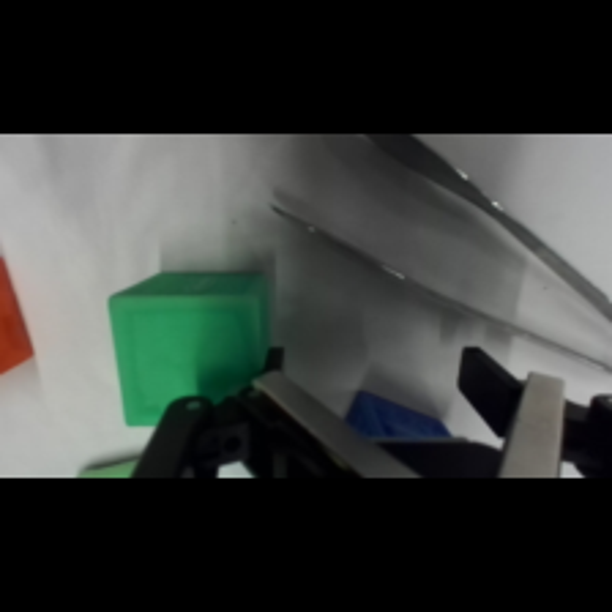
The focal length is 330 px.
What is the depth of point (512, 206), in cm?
17.0
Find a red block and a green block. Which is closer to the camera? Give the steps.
Red block: at (15, 348), depth ~ 16.8 cm
Green block: at (176, 337), depth ~ 12.3 cm
Compare the depths: 12.3 < 16.8
Closer to the camera: green block
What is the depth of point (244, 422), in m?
0.10
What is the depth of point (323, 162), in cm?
16.1
